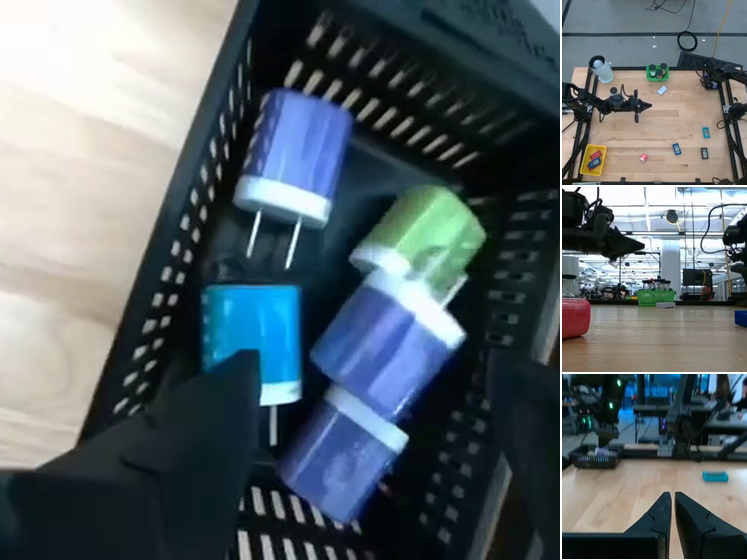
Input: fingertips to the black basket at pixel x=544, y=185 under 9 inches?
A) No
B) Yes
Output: B
